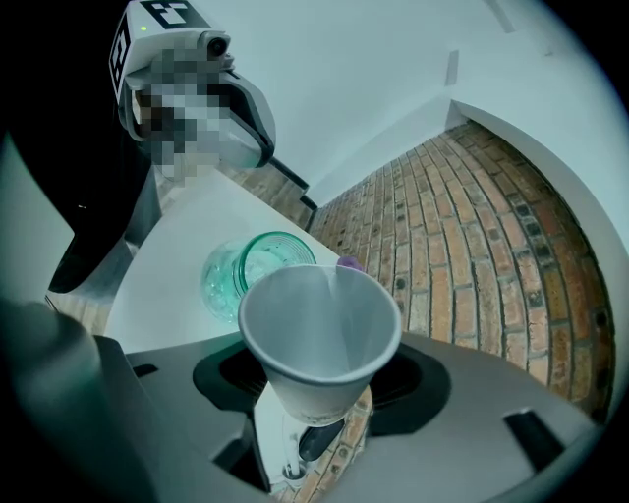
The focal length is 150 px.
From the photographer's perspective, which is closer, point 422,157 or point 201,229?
point 201,229

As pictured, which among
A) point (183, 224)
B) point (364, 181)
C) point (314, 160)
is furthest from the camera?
point (314, 160)

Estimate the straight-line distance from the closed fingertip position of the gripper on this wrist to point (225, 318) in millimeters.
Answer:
244

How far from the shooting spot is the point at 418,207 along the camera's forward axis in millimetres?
509

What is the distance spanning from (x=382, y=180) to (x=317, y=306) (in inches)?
37.89

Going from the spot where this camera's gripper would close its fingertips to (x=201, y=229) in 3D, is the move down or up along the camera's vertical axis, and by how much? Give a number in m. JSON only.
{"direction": "up", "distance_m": 0.107}

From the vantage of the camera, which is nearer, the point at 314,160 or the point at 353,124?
the point at 353,124

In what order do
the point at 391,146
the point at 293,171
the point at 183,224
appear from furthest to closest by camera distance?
the point at 293,171, the point at 391,146, the point at 183,224

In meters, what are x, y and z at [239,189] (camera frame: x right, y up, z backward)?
(-0.194, 0.166, -0.333)

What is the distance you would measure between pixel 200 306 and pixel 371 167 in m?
1.21

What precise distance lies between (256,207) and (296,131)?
1.09m

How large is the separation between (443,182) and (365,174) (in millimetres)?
674

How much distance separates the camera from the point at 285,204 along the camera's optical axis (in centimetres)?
136.0

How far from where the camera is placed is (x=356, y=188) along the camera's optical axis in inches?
41.27

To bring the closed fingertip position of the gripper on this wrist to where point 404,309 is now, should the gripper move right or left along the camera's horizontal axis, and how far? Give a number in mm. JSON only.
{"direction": "right", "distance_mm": 256}

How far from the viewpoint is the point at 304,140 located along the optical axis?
105.2 centimetres

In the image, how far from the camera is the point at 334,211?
1.12 metres

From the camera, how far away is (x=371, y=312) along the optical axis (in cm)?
7.7

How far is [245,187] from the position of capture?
1.16 metres

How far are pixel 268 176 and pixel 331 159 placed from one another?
2.067ft

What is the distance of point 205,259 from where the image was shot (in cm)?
26.0

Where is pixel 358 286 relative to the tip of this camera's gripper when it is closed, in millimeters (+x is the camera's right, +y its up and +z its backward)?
(33, 34, 18)

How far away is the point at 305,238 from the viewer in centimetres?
43.0

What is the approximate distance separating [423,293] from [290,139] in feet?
4.60

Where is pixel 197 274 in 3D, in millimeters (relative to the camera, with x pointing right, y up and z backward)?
(-233, -39, -244)

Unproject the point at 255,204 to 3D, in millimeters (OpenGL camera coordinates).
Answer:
(-156, 127, -352)
